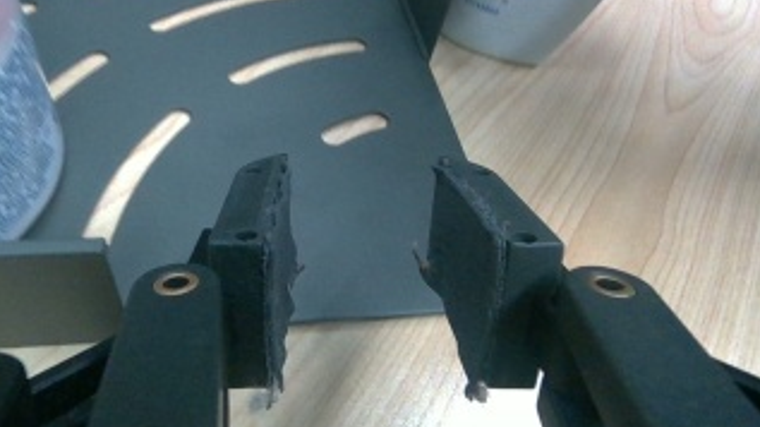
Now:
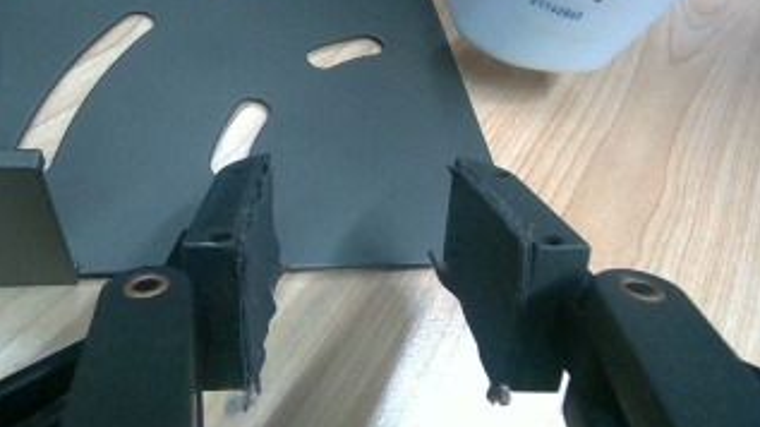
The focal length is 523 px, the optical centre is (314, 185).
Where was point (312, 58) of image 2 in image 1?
[326, 137]
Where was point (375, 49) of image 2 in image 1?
[381, 123]
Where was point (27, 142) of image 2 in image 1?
[92, 225]
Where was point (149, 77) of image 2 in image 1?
[188, 164]
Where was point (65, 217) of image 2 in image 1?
[123, 285]
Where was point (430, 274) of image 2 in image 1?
[432, 322]
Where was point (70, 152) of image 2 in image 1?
[126, 232]
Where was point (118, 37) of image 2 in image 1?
[161, 132]
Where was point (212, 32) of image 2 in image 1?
[239, 121]
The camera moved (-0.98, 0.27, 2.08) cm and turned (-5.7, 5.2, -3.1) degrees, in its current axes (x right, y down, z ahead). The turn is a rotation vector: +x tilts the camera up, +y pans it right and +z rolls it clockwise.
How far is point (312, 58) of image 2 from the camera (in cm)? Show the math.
Same point in image 1: (326, 137)
Lens distortion: small
With the camera's turn undone = (326, 137) rotated by (5.7, -5.2, 3.1) degrees = (282, 83)
Parallax in x = 282 - 312 = -30 px
Pixels from centre = 282 - 314 = -32 px
Depth = (focal length · move right - pixels from centre · move ahead) / parallax = (523 · (-0.98) - (-32) · 2.08) / (-30) = (-512.54 - (-66.56)) / (-30) = -445.98 / (-30) = 14.9 cm
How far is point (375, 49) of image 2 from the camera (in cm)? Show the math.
Same point in image 1: (381, 123)
Lens distortion: small
With the camera's turn undone = (381, 123) rotated by (5.7, -5.2, 3.1) degrees = (339, 73)
Parallax in x = 339 - 375 = -36 px
Pixels from centre = 339 - 314 = 25 px
Depth = (focal length · move right - pixels from centre · move ahead) / parallax = (523 · (-0.98) - 25 · 2.08) / (-36) = (-512.54 - 52) / (-36) = -564.54 / (-36) = 15.7 cm
